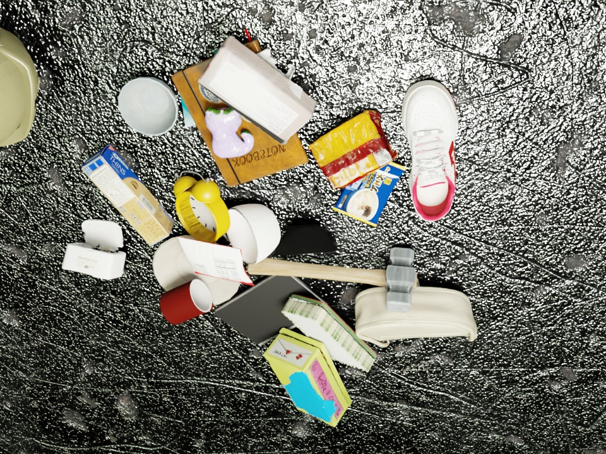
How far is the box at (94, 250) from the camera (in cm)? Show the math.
Endpoints: (63, 257), (125, 256)
Actual span ≈ 12.9 cm
Span in the image = sqrt((125 - 63)^2 + (257 - 256)^2) = 62 px
Focal length ≈ 580 px
Distance = focal length * actual span / span in the image = 580 * 12.9 / 62 = 120.7 cm
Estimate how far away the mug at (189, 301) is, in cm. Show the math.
Endpoints: (161, 313), (209, 291)
Actual span ≈ 11.1 cm
Span in the image = sqrt((209 - 161)^2 + (313 - 291)^2) = 53 px
Distance = focal length * actual span / span in the image = 580 * 11.1 / 53 = 121.5 cm
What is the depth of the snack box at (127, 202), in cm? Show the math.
Endpoints: (94, 154), (165, 238)
Actual span ≈ 21.3 cm
Span in the image = sqrt((165 - 94)^2 + (238 - 154)^2) = 110 px
Distance = focal length * actual span / span in the image = 580 * 21.3 / 110 = 112.3 cm
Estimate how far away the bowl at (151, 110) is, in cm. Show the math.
Endpoints: (117, 106), (177, 106)
Actual span ≈ 10.5 cm
Span in the image = 177 - 117 = 60 px
Distance = focal length * actual span / span in the image = 580 * 10.5 / 60 = 101.5 cm
